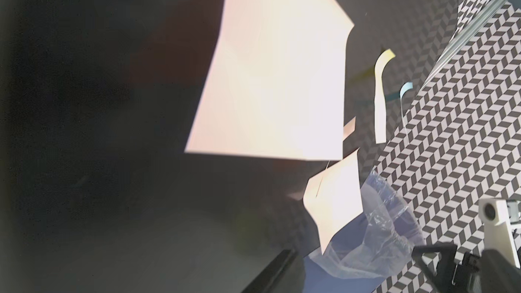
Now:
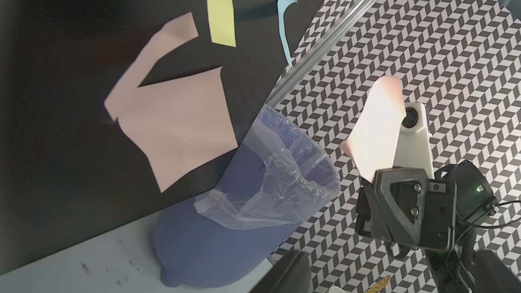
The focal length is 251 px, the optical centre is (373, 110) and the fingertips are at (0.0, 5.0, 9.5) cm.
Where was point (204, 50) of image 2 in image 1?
[352, 138]
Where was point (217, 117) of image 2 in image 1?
[353, 190]
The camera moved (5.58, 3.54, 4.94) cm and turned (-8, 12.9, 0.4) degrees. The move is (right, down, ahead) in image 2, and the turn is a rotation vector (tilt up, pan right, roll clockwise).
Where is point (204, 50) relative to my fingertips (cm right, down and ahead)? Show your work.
In image 1: (352, 138)
Lens distortion: small
With the camera's turn undone = (352, 138) rotated by (8, -12.9, -0.4) degrees = (293, 104)
Parallax in x = 293 - 204 = 89 px
Pixels from centre = 293 - 373 = -80 px
Depth = (focal length × move right - pixels from centre × move ahead) / parallax = (251 × 5.58 - (-80) × 4.94) / 89 = (1400.58 - (-395.2)) / 89 = 1795.78 / 89 = 20.2 cm
Right of the camera ≈ -13.7 cm
Down from the camera ≈ -4.5 cm
From the fingertips = (right, down, depth) - fingertips = (-13.7, -4.5, 20.2) - (0.0, 5.0, 9.5) = (-13.7, -9.5, 10.7) cm
If I closed now, would that point be between the fingertips? no
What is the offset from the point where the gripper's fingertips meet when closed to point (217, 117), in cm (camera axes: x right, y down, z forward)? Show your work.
In image 1: (353, 190)
Lens distortion: small
With the camera's turn undone = (353, 190) rotated by (8, -12.9, -0.4) degrees = (296, 156)
Parallax in x = 296 - 217 = 79 px
Pixels from centre = 296 - 373 = -77 px
Depth = (focal length × move right - pixels from centre × move ahead) / parallax = (251 × 5.58 - (-77) × 4.94) / 79 = (1400.58 - (-380.38)) / 79 = 1780.96 / 79 = 22.5 cm
Right of the camera = (x - centre x) × depth / focal length = (217 - 373) × 22.5 / 251 = -14.0 cm
Down from the camera = (y - centre y) × depth / focal length = (117 - 110) × 22.5 / 251 = 0.6 cm
From the fingertips = (right, down, depth) - fingertips = (-14.0, 0.6, 22.5) - (0.0, 5.0, 9.5) = (-14.0, -4.4, 13.0) cm
If I closed now, would that point be between the fingertips? no
